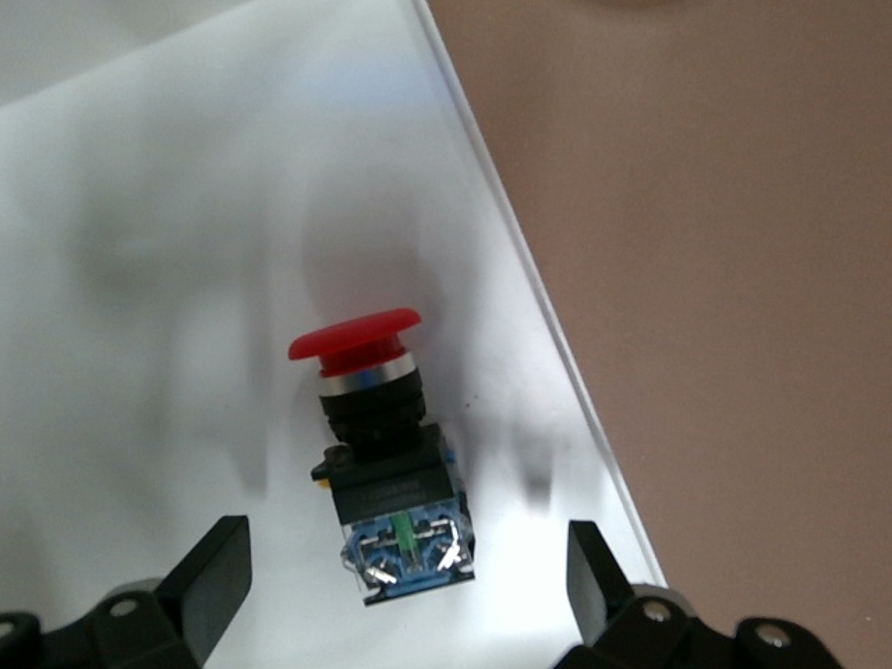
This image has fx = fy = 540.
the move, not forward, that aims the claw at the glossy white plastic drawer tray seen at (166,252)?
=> 8.6 centimetres left and 8.6 centimetres up, roughly.
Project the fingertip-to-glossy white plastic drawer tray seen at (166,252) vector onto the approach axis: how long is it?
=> 3.2 centimetres from the fingertips.
